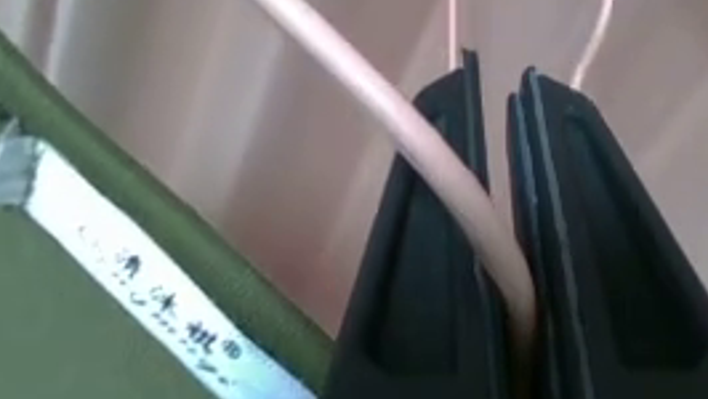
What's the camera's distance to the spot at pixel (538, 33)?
about 0.590 m
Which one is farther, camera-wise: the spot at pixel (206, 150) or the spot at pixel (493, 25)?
the spot at pixel (206, 150)
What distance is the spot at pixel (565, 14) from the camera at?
about 0.573 m
